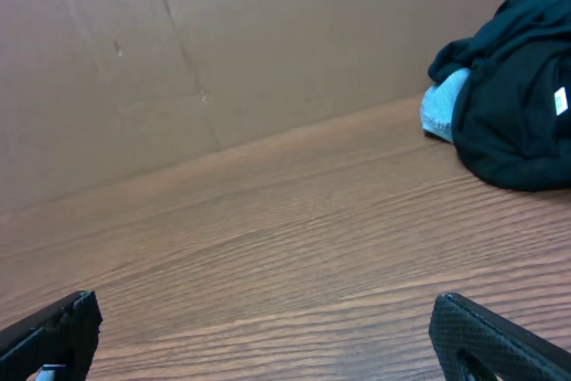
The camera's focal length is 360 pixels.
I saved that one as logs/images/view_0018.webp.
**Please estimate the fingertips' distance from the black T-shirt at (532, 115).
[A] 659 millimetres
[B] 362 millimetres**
B

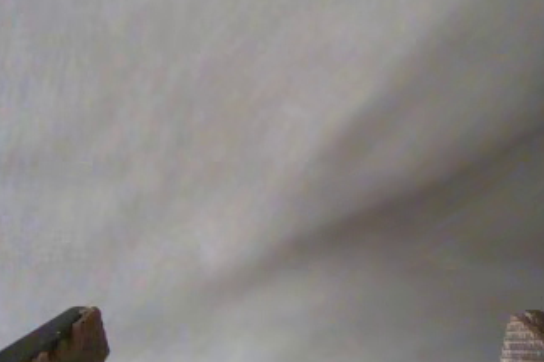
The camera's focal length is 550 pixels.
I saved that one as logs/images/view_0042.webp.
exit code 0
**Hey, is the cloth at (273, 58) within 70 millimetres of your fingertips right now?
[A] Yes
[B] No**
B

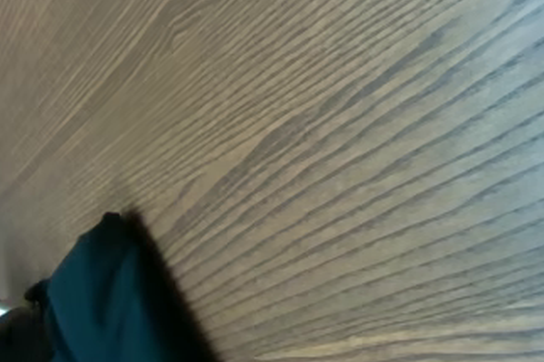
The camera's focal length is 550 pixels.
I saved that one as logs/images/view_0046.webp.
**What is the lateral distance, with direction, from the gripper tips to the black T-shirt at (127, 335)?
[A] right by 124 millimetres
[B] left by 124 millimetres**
B

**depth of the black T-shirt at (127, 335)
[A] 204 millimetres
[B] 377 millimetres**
B

